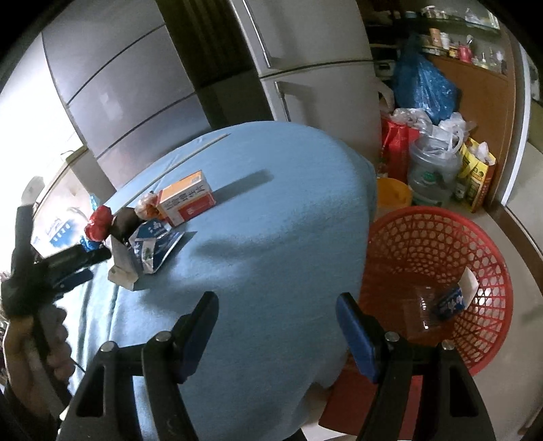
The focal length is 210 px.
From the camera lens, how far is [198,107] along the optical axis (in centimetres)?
63.6

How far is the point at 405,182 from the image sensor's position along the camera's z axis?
2.860 feet

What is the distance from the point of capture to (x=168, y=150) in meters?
0.73

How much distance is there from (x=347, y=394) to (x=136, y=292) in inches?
13.20

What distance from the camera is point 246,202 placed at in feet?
0.94

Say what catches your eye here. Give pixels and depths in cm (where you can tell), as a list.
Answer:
- red basket [492,258]
- clear water jug [431,176]
- orange bucket [394,193]: 80.4 cm

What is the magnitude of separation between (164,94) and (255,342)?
2.768 feet

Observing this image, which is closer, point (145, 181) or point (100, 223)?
point (100, 223)

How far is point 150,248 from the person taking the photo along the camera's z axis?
0.26 m

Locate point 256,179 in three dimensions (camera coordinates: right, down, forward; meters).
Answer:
(-0.029, -0.094, 0.322)

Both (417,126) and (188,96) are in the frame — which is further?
(417,126)

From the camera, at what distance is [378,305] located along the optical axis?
0.30m

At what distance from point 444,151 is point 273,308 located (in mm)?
961

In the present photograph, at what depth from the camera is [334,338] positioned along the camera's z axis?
0.14 metres

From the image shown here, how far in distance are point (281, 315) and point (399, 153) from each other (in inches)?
39.64

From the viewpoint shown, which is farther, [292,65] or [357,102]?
[357,102]

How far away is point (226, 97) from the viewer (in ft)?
3.70

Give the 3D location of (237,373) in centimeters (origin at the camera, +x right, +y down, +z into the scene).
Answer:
(-3.0, 10.9, 14.2)
